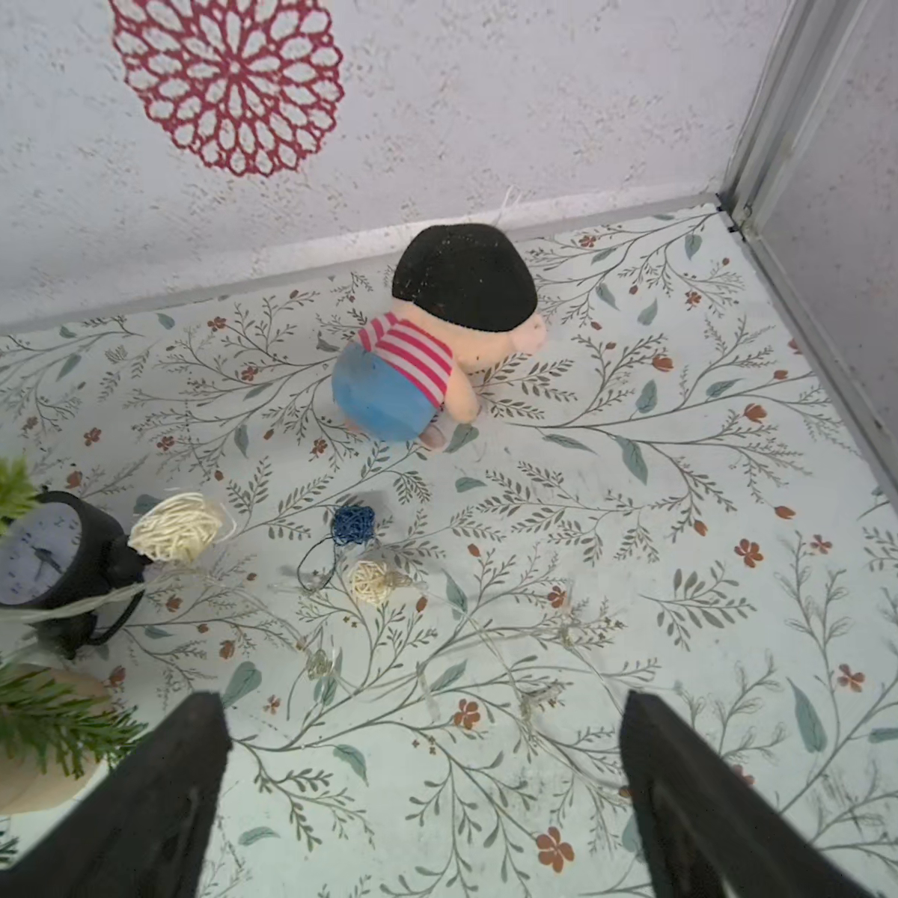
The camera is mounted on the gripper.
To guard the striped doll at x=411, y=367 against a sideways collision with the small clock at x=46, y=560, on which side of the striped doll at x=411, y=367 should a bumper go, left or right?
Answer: Left.
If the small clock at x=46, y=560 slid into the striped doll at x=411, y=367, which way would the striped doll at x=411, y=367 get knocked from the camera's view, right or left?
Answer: Right.
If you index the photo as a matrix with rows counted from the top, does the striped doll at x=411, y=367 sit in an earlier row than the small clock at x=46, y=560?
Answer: Yes.
